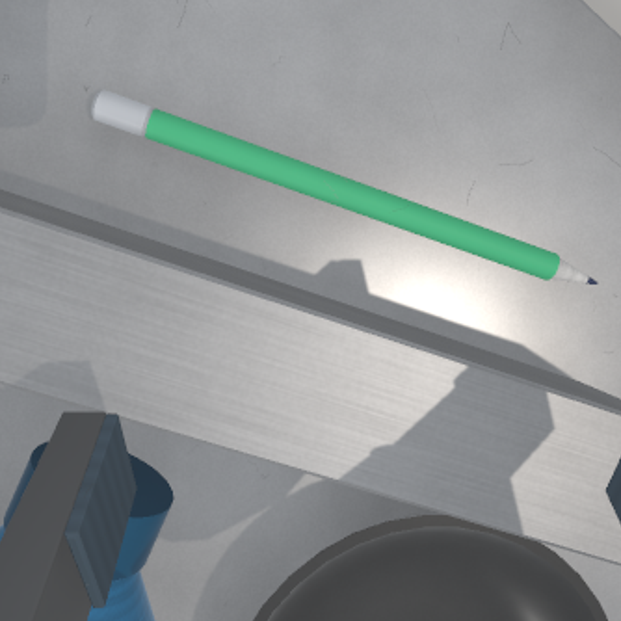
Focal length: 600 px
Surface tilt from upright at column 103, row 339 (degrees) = 90
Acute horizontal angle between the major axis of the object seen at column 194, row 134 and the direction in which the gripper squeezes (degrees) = 19
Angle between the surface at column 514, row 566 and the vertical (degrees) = 46
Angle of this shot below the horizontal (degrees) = 80
